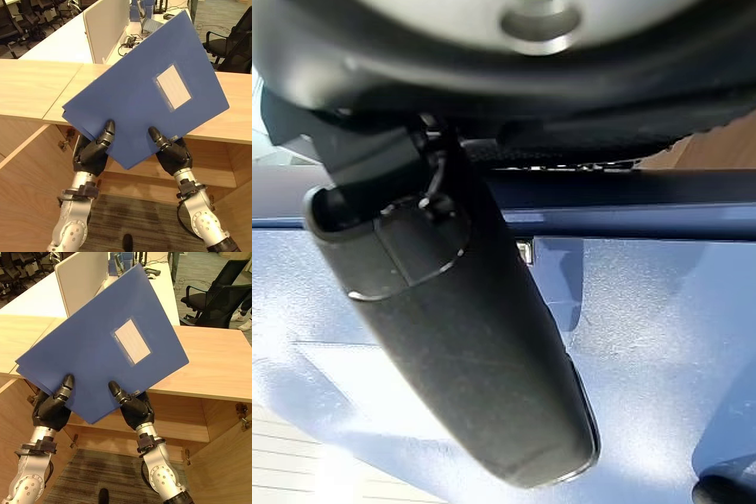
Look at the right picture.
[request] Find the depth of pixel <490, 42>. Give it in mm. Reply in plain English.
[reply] Seen from the camera, pixel <490, 42> lies at a depth of 45 mm.
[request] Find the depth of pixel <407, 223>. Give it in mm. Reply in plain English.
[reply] Seen from the camera, pixel <407, 223> lies at a depth of 55 mm.
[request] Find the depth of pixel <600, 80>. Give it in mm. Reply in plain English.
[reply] Seen from the camera, pixel <600, 80> lies at a depth of 49 mm.
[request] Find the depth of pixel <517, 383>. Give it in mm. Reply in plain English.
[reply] Seen from the camera, pixel <517, 383> lies at a depth of 69 mm.
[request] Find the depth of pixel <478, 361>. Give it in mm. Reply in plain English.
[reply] Seen from the camera, pixel <478, 361> lies at a depth of 66 mm.
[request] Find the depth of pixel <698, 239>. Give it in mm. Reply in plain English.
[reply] Seen from the camera, pixel <698, 239> lies at a depth of 105 mm.
